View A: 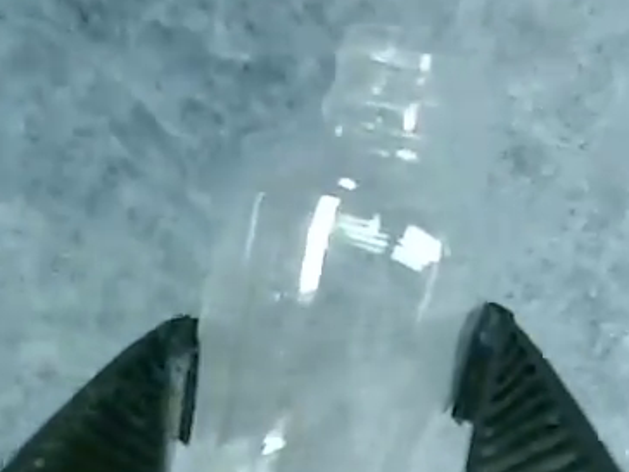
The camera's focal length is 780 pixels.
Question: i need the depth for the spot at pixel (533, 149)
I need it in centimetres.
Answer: The spot at pixel (533, 149) sits 14.3 cm from the camera.

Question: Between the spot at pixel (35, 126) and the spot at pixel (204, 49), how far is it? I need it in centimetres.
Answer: The direct distance between the spot at pixel (204, 49) and the spot at pixel (35, 126) works out to 3.1 cm.

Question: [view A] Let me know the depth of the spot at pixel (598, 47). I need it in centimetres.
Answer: The spot at pixel (598, 47) sits 13.8 cm from the camera.

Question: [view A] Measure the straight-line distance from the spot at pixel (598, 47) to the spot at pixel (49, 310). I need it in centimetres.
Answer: The distance separating the spot at pixel (598, 47) and the spot at pixel (49, 310) is roughly 10.9 cm.

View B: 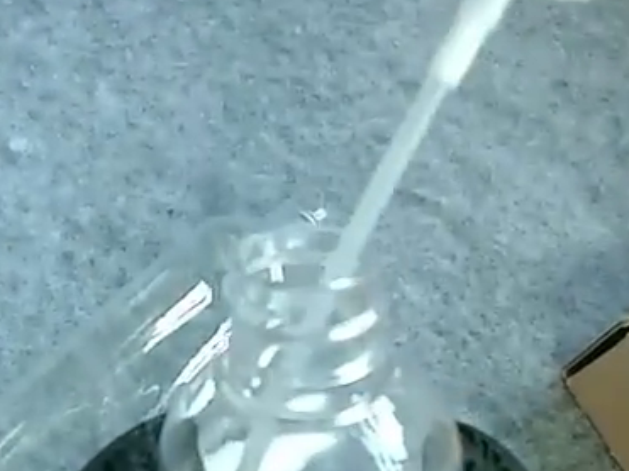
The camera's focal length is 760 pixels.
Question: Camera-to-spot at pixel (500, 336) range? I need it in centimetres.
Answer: Looking through the camera, the spot at pixel (500, 336) is about 23.3 cm away.

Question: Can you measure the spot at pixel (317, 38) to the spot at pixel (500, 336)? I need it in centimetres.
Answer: Taking depth into account, the spot at pixel (317, 38) and the spot at pixel (500, 336) are 12.5 cm apart.

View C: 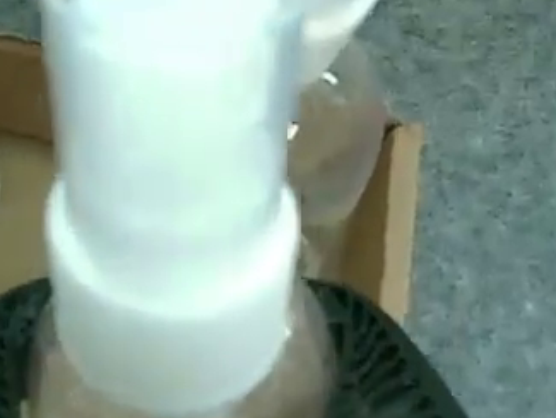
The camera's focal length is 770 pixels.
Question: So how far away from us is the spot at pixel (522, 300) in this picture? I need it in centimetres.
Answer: Judging by eye, the spot at pixel (522, 300) is 20.4 cm from the camera.

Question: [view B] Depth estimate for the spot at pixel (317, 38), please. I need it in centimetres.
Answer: The range from the camera to the spot at pixel (317, 38) is 28.0 cm.

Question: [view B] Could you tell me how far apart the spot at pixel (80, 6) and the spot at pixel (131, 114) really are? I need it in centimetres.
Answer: The 3D distance between the spot at pixel (80, 6) and the spot at pixel (131, 114) comes to 4.8 cm.

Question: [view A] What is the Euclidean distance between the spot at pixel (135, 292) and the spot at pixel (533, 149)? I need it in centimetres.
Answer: The distance from the spot at pixel (135, 292) to the spot at pixel (533, 149) is 7.7 cm.

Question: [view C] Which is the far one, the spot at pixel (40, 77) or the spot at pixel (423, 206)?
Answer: Ranking the spot at pixel (40, 77) and the spot at pixel (423, 206) by depth, the farther comes out as the spot at pixel (423, 206).

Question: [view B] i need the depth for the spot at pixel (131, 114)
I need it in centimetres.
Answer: The depth of the spot at pixel (131, 114) is 25.3 cm.

